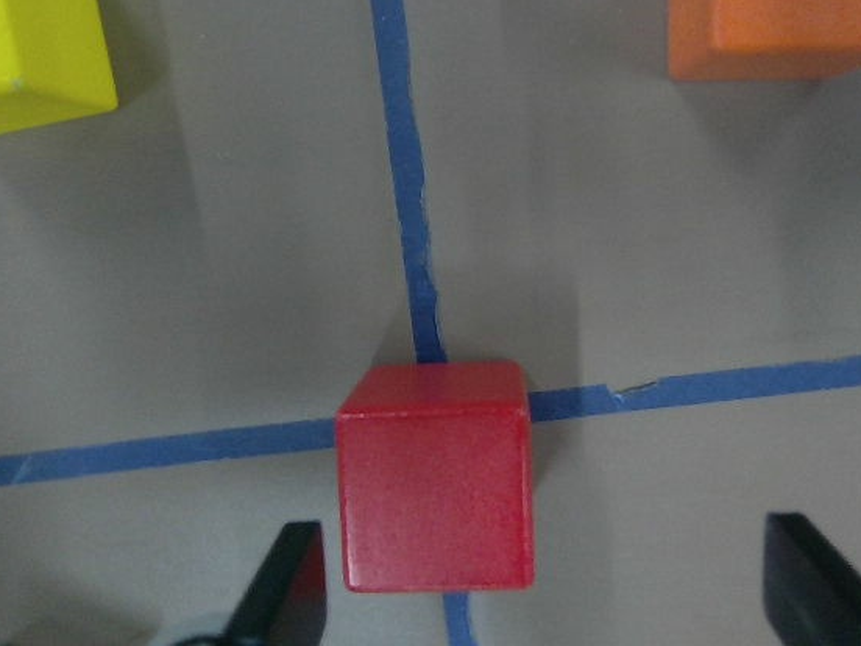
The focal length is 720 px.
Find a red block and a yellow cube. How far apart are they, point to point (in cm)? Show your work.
Red block: pixel (431, 436), depth ≈ 18.1 cm
Yellow cube: pixel (47, 64), depth ≈ 18.5 cm
Gap in the image plane ≈ 13.7 cm
Depth gap = 18.5 − 18.1 = 0.4 cm
Distance = √(gap in the image plane² + depth gap²) = √(13.7² + 0.4²) = 13.7 cm
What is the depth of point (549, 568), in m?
0.235
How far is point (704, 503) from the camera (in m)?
0.231
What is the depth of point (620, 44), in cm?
21.7
